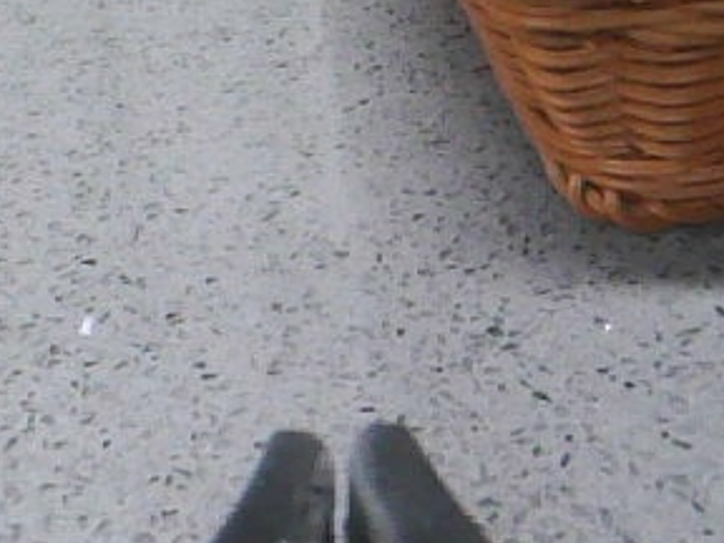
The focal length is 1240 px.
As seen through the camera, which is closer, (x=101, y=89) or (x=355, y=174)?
(x=355, y=174)

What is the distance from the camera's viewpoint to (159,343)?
0.675 feet

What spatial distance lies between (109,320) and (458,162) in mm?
79

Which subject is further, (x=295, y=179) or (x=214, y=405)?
(x=295, y=179)

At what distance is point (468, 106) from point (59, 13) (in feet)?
0.370

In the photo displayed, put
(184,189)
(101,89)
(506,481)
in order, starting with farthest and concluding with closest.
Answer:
(101,89), (184,189), (506,481)

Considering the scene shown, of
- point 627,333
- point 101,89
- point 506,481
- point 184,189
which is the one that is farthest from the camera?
point 101,89

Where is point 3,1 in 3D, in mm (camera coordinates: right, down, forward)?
(-93, -70, 318)

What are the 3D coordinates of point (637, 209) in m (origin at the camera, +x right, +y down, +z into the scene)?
(0.049, -0.011, 0.221)

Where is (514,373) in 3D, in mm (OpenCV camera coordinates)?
(24, 16, 198)

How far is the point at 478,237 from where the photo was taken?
22.8 cm

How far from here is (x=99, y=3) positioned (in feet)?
1.032

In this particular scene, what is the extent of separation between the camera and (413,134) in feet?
0.844

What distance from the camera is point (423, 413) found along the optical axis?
7.52 inches

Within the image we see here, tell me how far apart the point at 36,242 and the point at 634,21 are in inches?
4.58

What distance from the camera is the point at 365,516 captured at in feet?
0.306

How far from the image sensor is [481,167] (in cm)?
24.7

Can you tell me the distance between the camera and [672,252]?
0.727 feet

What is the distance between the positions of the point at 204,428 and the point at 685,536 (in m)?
0.071

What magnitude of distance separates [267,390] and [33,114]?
0.107m

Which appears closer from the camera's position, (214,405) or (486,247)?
(214,405)

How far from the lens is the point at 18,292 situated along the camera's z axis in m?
0.217

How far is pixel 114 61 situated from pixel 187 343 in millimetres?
107
